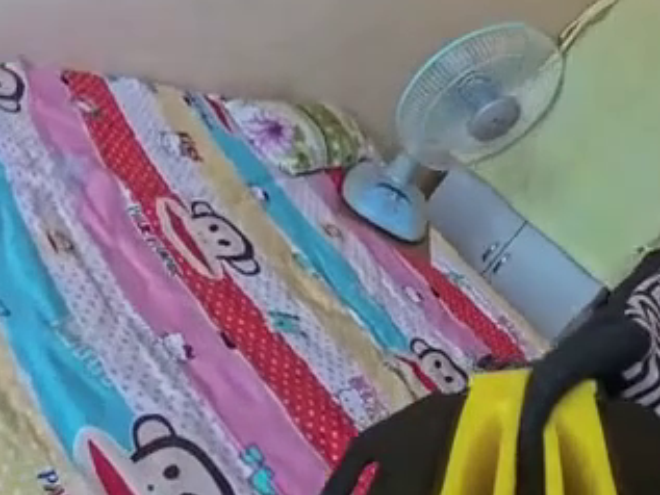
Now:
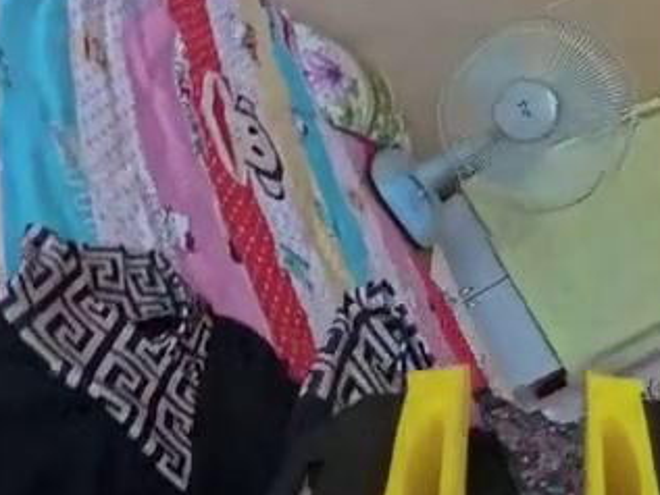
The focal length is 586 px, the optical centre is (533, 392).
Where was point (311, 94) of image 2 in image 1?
[262, 159]
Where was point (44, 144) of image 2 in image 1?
[51, 341]
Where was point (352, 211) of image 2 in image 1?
[333, 243]
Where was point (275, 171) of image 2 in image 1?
[245, 251]
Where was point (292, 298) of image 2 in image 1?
[290, 354]
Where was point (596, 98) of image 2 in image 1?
[505, 52]
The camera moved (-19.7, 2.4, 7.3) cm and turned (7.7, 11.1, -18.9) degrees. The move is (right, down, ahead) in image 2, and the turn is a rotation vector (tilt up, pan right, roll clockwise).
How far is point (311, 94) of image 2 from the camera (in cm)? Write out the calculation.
In image 1: (262, 159)
Lens distortion: too large to triangulate
Depth ≈ 103.4 cm
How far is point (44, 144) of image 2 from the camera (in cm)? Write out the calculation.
In image 1: (51, 341)
Lens distortion: too large to triangulate
Depth ≈ 37.0 cm
